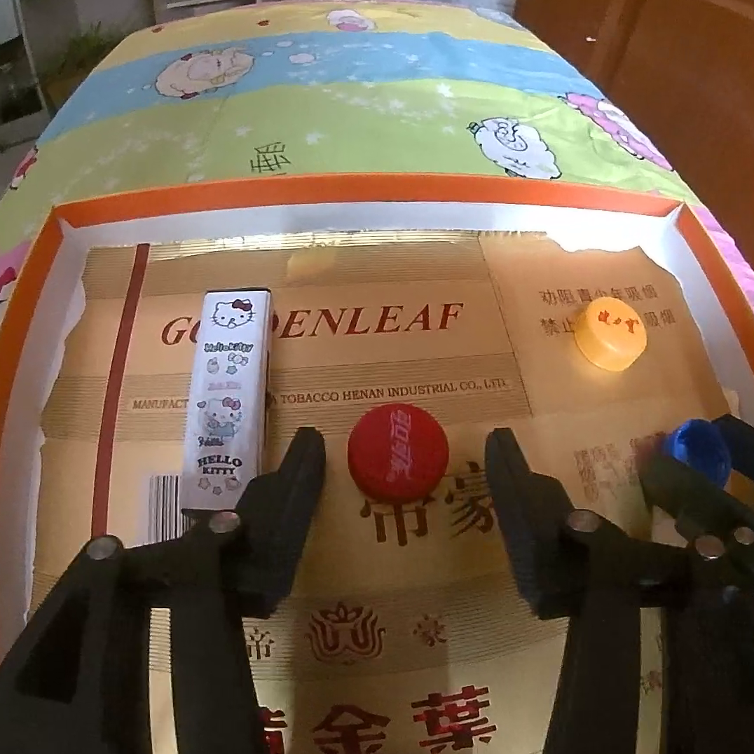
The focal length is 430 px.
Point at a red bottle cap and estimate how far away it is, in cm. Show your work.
Location: (399, 455)
Endpoints: (347, 454), (448, 454)
Span in the image = 448 − 347 = 101 px
Real span ≈ 2.9 cm
Depth = focal length × real span ÷ span in the image = 430 × 2.9 ÷ 101 = 12.3 cm
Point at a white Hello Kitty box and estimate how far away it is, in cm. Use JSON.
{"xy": [231, 387], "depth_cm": 12.4}
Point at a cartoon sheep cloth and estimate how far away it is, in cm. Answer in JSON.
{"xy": [346, 83], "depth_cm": 26.9}
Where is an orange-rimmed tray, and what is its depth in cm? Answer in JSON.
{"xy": [359, 190], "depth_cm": 16.2}
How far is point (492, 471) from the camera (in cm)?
11.0
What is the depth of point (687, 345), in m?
0.17
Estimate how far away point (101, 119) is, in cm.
23.5
